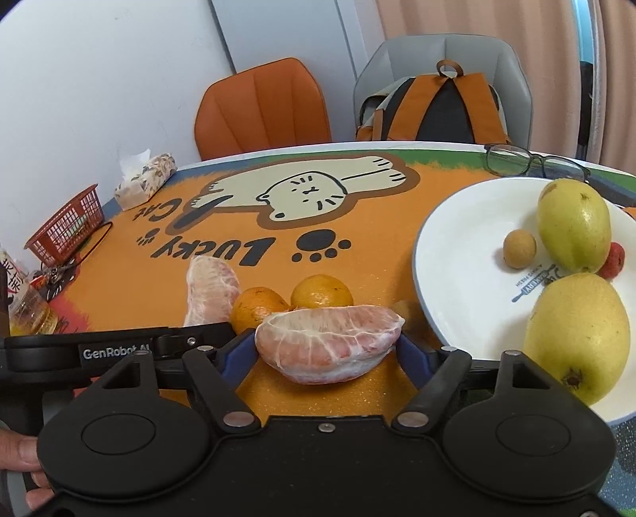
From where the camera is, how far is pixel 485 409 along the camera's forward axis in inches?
2.14

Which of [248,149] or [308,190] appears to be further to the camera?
[248,149]

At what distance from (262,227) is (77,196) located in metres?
0.583

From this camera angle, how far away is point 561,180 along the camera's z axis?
159mm

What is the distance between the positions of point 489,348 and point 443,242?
0.077 m

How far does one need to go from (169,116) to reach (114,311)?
812 mm

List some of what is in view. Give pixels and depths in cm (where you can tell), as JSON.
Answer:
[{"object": "longan", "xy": [519, 249], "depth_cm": 17.4}, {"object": "orange chair", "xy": [262, 107], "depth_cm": 93.8}, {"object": "tissue box", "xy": [145, 181], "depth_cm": 49.0}, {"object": "red basket", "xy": [66, 227]}, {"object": "white plate", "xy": [457, 278], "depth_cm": 18.0}, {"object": "backpack", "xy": [433, 107], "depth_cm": 55.0}]

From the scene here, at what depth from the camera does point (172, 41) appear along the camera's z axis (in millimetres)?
715

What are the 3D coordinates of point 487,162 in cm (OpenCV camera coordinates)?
(19.0, -11.8, 30.0)

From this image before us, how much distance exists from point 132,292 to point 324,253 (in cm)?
23.0

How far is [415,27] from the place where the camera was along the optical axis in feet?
3.226

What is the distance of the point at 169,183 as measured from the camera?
55.2 cm

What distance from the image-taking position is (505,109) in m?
0.500

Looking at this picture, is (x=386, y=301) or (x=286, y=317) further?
(x=386, y=301)

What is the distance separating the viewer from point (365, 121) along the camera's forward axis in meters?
0.684

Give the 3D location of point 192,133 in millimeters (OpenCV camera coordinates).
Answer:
(-480, -458, 907)

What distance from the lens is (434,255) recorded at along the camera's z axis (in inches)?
7.02

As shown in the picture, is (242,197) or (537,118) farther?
(537,118)
